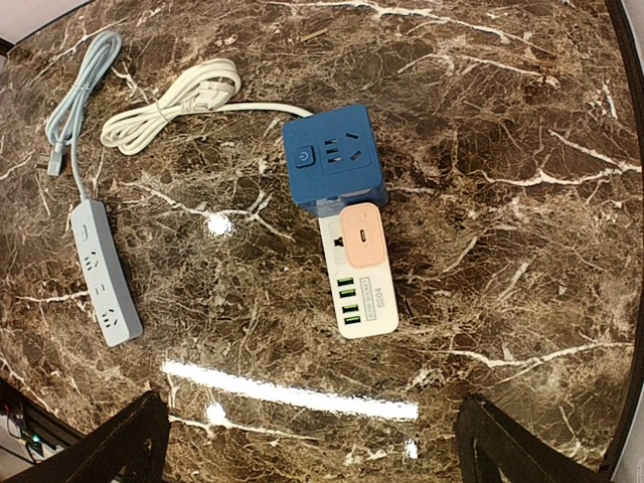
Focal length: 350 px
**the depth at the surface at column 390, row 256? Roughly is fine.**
29 centimeters.

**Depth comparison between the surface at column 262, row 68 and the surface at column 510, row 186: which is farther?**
I'd go with the surface at column 262, row 68.

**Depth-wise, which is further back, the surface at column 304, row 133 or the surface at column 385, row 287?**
The surface at column 385, row 287 lies farther out.

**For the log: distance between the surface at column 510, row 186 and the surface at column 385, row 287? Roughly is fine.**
About 15 centimeters, straight-line.

